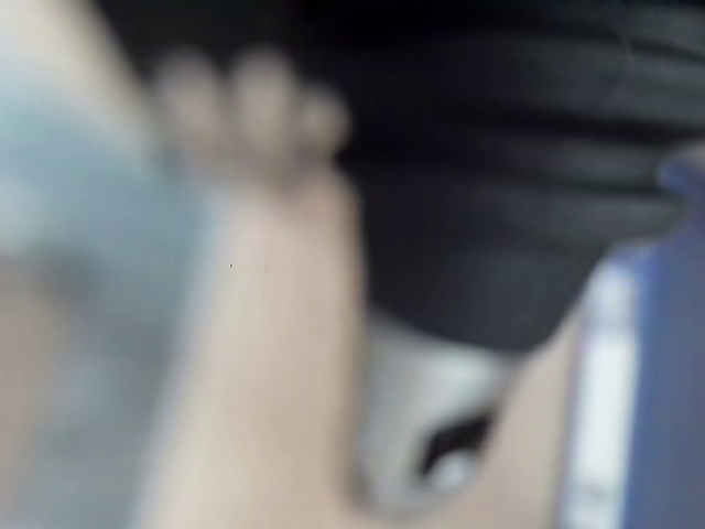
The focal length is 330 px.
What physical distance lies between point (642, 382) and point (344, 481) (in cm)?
23.8

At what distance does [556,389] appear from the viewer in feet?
0.787

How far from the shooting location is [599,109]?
0.296ft

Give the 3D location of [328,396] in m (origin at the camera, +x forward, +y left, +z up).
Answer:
(0.225, 0.022, -0.082)

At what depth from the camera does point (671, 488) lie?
0.760ft

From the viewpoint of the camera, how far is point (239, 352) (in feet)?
0.661

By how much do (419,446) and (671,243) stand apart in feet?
0.880

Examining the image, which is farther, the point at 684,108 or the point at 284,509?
the point at 284,509

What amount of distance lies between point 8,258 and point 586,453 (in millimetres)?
674

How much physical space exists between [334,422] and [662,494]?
0.240 meters

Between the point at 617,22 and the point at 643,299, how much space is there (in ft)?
0.863

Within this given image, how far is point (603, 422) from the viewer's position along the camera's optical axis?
26.1 cm

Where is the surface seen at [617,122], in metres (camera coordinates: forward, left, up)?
(0.092, -0.070, 0.042)

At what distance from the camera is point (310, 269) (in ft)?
0.723

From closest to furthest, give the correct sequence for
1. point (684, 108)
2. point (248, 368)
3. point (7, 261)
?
1. point (684, 108)
2. point (248, 368)
3. point (7, 261)

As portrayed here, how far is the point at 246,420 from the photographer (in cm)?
20.2

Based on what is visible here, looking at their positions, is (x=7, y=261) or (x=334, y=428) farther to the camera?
(x=7, y=261)

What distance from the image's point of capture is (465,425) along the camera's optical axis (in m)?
0.146

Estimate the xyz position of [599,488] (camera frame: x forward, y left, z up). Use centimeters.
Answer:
(25.6, -18.3, -16.4)

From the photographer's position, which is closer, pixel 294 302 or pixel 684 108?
pixel 684 108

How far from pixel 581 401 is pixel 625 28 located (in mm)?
250

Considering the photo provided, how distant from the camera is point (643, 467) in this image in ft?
0.801

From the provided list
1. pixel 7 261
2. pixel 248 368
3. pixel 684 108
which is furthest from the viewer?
pixel 7 261
